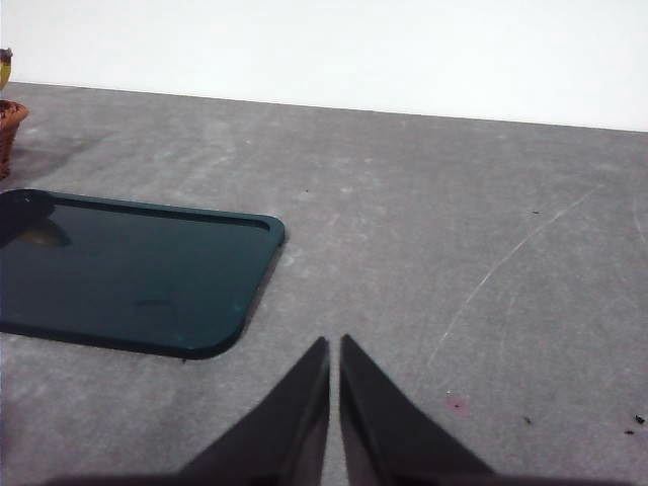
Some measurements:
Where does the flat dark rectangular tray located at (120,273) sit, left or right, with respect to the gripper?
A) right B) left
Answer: B
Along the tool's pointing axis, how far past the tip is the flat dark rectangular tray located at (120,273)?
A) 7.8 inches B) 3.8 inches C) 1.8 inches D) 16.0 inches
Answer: A
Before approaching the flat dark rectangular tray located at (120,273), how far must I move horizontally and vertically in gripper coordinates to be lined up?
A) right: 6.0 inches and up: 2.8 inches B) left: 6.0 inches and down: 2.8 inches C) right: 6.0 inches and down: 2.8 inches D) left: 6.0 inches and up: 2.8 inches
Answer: B
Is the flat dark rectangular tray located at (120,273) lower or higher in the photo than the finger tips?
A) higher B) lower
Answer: A
